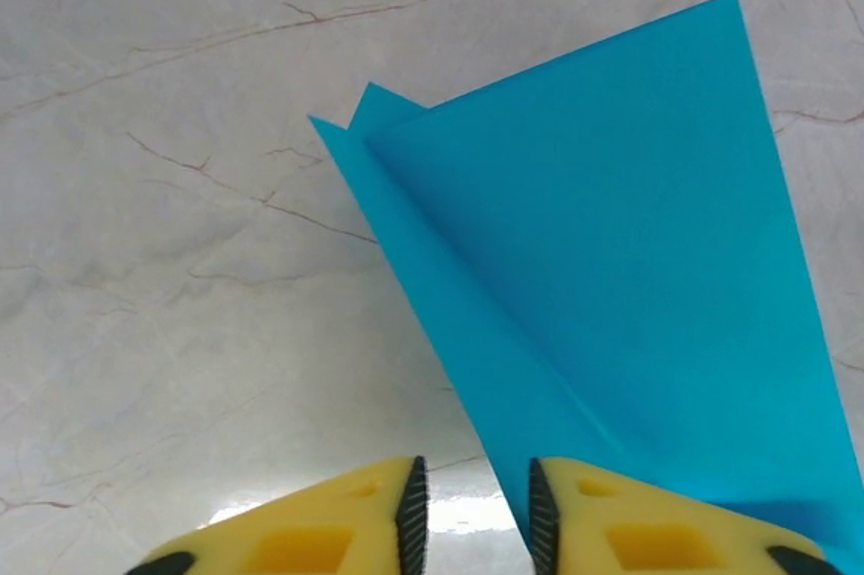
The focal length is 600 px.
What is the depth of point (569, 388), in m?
0.14
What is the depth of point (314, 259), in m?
0.13
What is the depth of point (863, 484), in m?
0.14
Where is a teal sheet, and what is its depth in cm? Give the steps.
Pixel: (583, 221)
Edges: (458, 393), (814, 301)
Span in pixels = sqrt((814 - 458)^2 + (393 - 301)^2) = 368 px
True span: about 8.5 cm
Depth = focal length * true span / span in pixels = 600 * 8.5 / 368 = 13.9 cm
